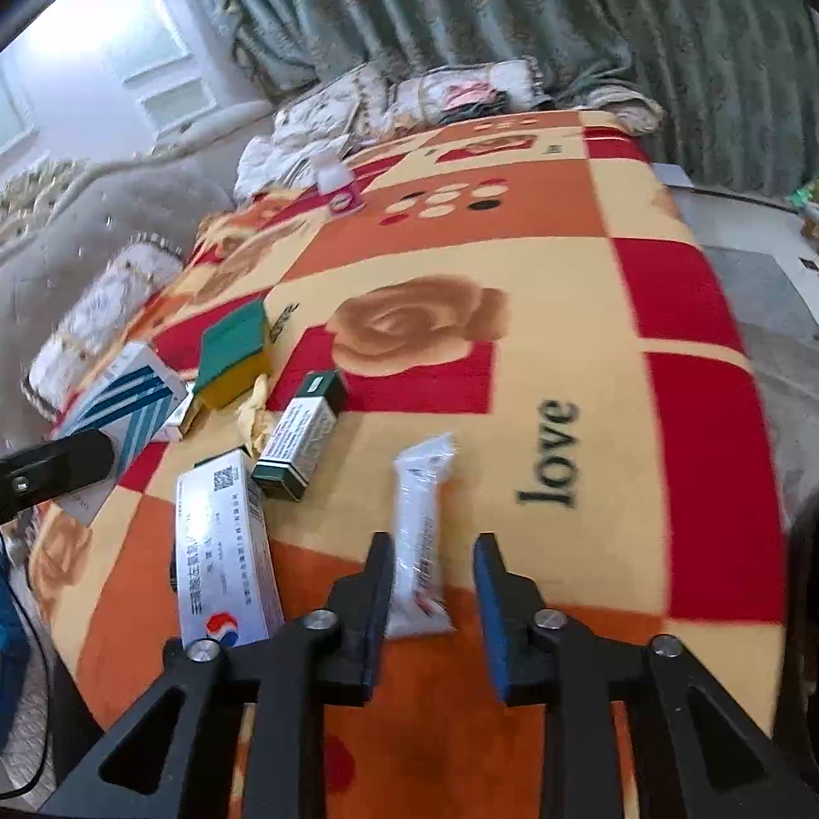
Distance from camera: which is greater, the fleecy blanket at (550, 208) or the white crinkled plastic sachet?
The fleecy blanket

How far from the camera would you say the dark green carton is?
Roughly 18.9 centimeters

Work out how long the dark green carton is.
Roughly 7.8 centimeters

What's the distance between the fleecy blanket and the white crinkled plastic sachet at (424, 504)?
Roughly 30.7 centimeters

